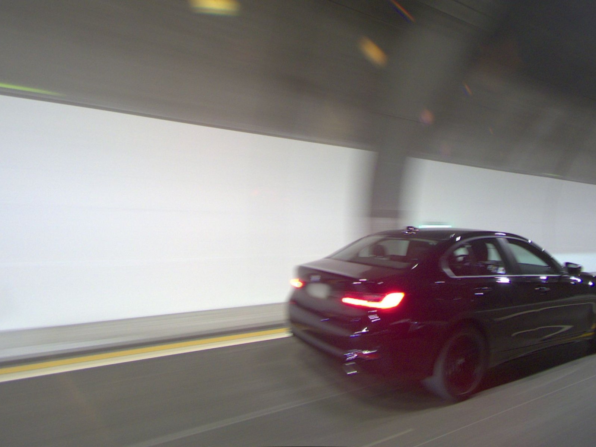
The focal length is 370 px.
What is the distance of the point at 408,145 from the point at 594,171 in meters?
8.84

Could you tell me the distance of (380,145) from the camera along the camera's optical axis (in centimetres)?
795

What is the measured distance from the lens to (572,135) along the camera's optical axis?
10.9 metres

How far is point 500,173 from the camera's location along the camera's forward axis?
33.6 feet

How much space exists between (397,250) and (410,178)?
19.1ft

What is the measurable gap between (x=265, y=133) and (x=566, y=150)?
10.1 m

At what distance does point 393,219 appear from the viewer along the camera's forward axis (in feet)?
28.3

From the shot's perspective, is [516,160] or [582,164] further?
[582,164]

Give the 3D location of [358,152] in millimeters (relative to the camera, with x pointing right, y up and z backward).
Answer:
(1313, 1458, -7782)

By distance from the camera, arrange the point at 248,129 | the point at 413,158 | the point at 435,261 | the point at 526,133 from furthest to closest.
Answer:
the point at 526,133 > the point at 413,158 > the point at 248,129 > the point at 435,261

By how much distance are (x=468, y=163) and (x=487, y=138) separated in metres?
0.76

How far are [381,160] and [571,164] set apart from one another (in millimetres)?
7838

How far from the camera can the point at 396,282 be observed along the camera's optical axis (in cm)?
310

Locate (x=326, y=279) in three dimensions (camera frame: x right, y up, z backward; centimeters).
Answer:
(23, -42, -282)

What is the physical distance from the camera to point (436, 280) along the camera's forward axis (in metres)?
3.12

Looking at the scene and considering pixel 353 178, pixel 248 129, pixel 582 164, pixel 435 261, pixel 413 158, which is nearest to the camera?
pixel 435 261

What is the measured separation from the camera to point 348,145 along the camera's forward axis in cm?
762

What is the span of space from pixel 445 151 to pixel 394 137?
1.68 metres

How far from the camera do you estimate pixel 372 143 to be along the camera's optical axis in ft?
25.9

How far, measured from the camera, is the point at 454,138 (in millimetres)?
8890

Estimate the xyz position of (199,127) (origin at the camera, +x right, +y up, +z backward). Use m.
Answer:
(-1.63, 1.52, -6.14)

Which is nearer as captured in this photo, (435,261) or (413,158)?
(435,261)

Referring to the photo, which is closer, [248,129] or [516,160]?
[248,129]
